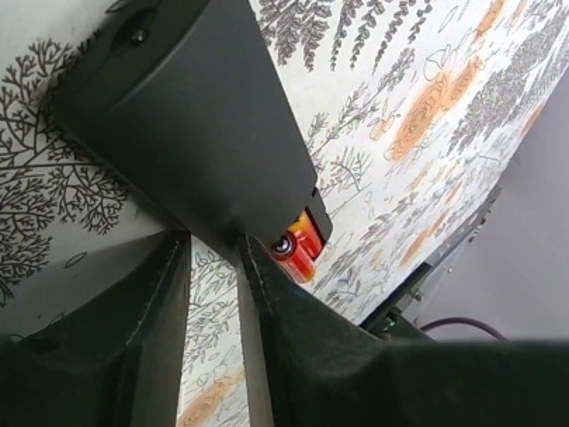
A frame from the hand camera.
<question>distance camera the spot at (59, 334)</question>
<answer>7.6 centimetres.</answer>
<question>Has the spot at (134, 288) got more than 20 centimetres of space between it and the camera? Reply YES or NO.</question>
<answer>NO.</answer>
<question>Kindly provide the distance between the spot at (304, 308) and the spot at (134, 288).</question>
<answer>3.1 centimetres.</answer>
<question>Depth estimate for the spot at (392, 239), please.</question>
<answer>38.0 centimetres.</answer>
<question>Depth reading at the spot at (3, 170)?</question>
<answer>8.8 centimetres.</answer>
<question>From the camera's point of view, which is nearer: the spot at (96, 233) or the spot at (304, 308)?</question>
<answer>The spot at (304, 308).</answer>
<question>Camera distance of the spot at (145, 49)?</question>
<answer>8.3 centimetres.</answer>
<question>What's the spatial distance between the spot at (59, 334) and the spot at (145, 49)?</question>
<answer>4.5 centimetres.</answer>
